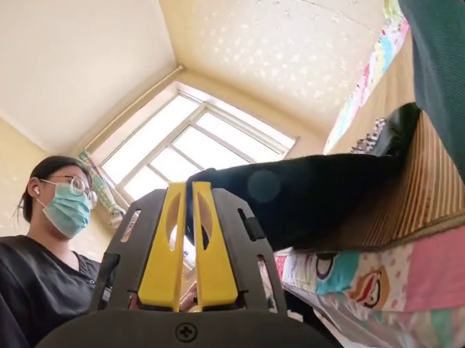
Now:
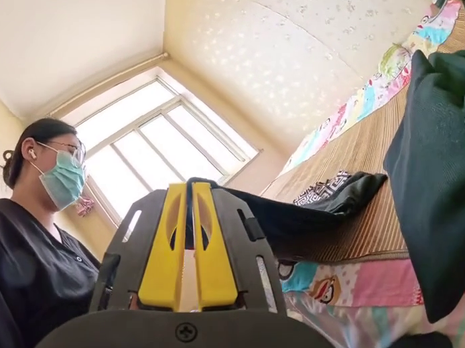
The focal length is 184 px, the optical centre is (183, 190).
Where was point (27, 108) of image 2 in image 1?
[63, 147]
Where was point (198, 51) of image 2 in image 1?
[209, 54]
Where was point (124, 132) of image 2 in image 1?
[158, 150]
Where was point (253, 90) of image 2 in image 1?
[274, 77]
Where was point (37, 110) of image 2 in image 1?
[73, 148]
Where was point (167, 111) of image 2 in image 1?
[195, 121]
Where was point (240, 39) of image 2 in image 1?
[244, 30]
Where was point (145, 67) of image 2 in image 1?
[164, 84]
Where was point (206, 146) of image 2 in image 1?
[242, 147]
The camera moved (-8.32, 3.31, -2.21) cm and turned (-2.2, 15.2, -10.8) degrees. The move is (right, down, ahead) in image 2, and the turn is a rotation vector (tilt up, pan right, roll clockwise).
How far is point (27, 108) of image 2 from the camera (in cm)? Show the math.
Match in image 1: (63, 147)
Lens distortion: too large to triangulate
Estimated depth ≈ 214.2 cm
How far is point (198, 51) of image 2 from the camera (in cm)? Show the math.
Match in image 1: (209, 54)
Lens distortion: too large to triangulate
Estimated depth ≈ 260.8 cm
